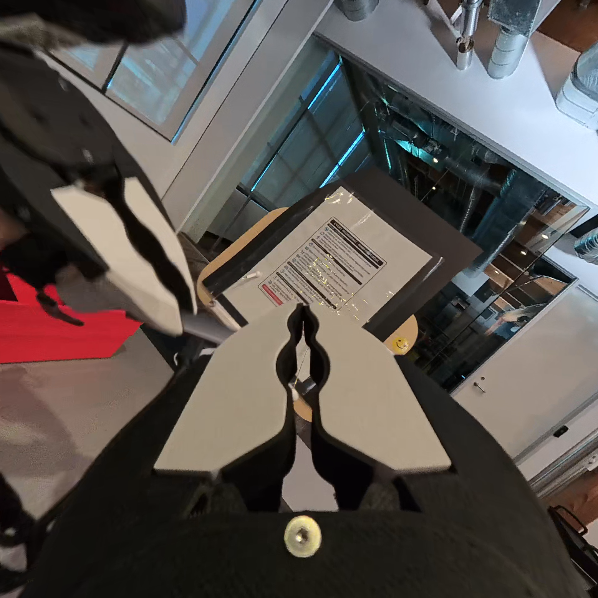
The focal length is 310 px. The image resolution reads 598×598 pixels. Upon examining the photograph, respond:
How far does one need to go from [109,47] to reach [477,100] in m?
2.840

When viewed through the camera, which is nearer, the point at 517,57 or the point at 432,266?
the point at 432,266

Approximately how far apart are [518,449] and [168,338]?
4191mm

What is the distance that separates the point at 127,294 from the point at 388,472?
0.156 m

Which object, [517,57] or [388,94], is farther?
[388,94]

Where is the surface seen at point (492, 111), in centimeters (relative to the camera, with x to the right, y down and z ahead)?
(150.9, -143.9, 249.5)

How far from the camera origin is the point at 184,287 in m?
0.213

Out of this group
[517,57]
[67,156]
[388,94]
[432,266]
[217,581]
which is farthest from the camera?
[388,94]

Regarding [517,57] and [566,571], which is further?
[517,57]

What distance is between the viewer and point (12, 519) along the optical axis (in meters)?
0.253

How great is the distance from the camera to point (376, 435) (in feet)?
0.224

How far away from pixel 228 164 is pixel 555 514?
4059mm

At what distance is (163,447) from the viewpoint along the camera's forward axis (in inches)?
2.63

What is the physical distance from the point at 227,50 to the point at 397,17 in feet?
5.029

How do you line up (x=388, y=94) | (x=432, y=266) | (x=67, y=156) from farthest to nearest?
(x=388, y=94), (x=432, y=266), (x=67, y=156)

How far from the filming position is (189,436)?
0.069 m

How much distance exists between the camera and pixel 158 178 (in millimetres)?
3387

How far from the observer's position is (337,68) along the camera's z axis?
13.851 feet

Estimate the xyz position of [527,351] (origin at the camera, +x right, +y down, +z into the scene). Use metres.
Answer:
(2.560, 0.609, 3.361)

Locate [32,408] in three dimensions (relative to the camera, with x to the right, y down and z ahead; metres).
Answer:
(-0.290, 0.122, 0.337)

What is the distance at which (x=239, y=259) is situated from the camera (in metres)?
0.552

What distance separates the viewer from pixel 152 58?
9.012 ft

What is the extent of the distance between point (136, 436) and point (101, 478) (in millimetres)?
10
